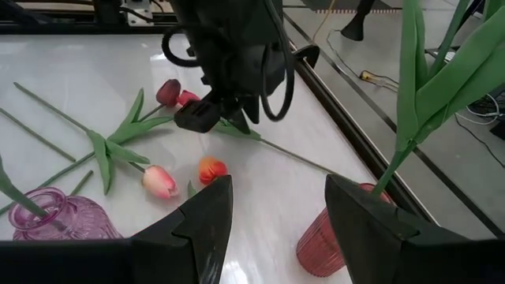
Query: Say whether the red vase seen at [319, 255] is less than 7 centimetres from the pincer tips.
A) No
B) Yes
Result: A
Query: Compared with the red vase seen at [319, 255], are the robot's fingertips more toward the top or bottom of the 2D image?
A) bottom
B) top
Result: B
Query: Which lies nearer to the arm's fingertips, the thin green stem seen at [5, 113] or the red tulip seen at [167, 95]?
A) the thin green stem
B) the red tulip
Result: B
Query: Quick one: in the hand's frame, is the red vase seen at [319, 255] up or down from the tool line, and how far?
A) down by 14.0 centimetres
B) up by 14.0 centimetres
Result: A
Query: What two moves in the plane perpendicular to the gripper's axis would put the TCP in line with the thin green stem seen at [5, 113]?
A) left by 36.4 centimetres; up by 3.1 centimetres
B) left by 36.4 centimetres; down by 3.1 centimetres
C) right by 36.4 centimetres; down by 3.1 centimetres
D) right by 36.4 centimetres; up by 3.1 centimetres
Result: B
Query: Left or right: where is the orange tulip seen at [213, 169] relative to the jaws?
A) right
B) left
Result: B
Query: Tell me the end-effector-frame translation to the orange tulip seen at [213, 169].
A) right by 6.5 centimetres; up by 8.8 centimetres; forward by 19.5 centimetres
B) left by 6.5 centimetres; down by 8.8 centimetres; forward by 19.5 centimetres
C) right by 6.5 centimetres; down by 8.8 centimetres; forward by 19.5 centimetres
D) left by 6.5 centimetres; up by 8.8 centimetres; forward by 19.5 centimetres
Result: B
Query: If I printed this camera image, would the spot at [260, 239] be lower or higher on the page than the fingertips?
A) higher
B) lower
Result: B
